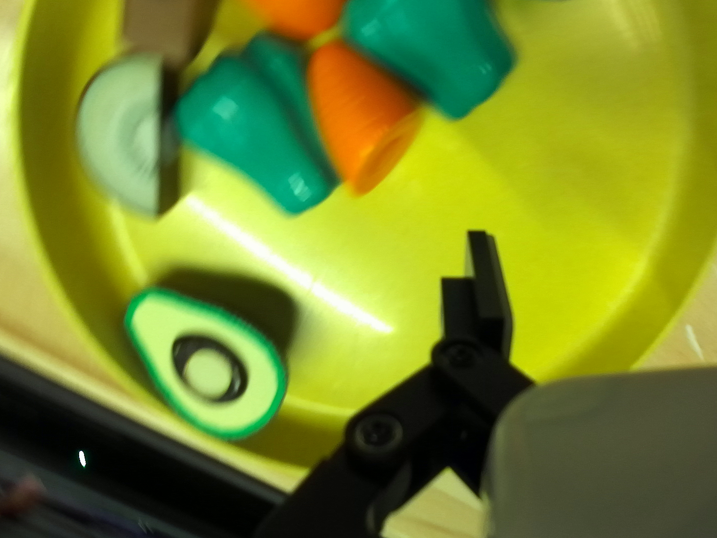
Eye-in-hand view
### longest dimension the pale round slice
No need to be exact. Don't use digits.
Five centimetres.

### I need the actual distance from the orange carrot at column 355, row 110 to the pale round slice at column 123, row 135, not the on-screen one. No need to be exact. Don't use digits.
Seven centimetres.

